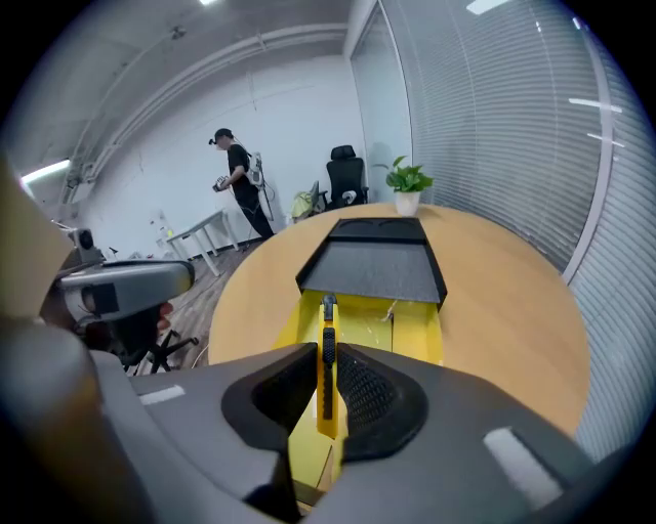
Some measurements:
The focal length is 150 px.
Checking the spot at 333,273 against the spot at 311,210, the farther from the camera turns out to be the spot at 311,210.
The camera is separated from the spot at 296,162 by 2.0 metres.
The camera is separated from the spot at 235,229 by 2.5 metres.
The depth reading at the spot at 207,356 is 0.9 metres.
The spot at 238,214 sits 2.3 metres from the camera.
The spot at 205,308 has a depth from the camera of 1.4 metres.
